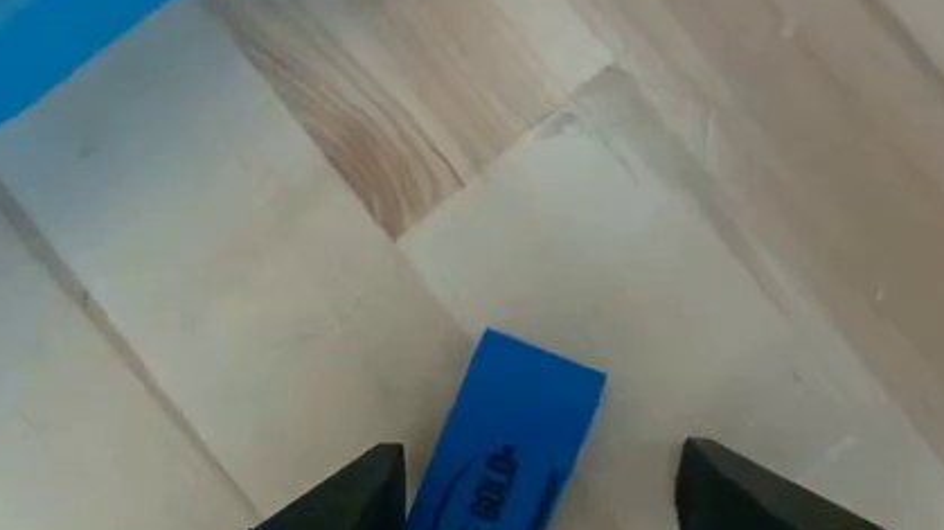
For the TCP to aim directly at the small blue eraser @ 499,501, the required in-plane correction is 0.7cm left and 0.3cm down.
